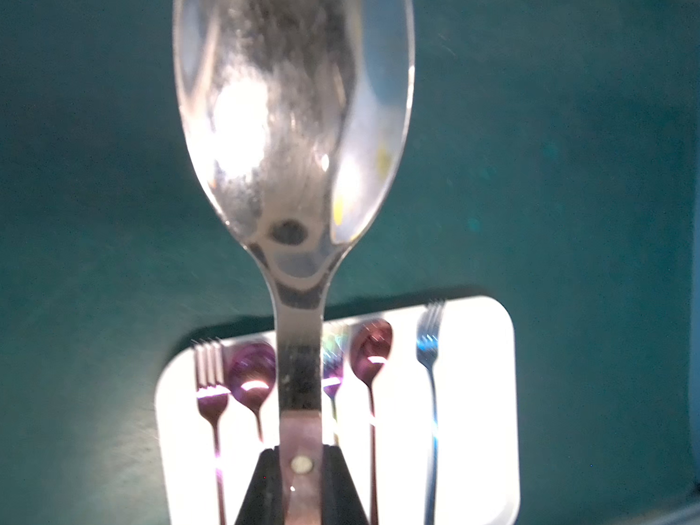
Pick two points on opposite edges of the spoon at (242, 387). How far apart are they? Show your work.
Physical span ≈ 3.1 cm
Endpoints: (227, 385), (270, 393)
Span in the image = sqrt((270 - 227)^2 + (393 - 385)^2) = 44 px
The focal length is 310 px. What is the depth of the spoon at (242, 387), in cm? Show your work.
Distance from the camera = focal length * physical span / span in the image = 310 * 3.1 / 44 = 21.8 cm
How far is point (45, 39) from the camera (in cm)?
19.8
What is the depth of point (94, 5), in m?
0.204
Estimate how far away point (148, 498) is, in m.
0.228
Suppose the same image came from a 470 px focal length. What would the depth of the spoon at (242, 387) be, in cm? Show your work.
Distance from the camera = focal length * physical span / span in the image = 470 * 3.1 / 44 = 33.1 cm
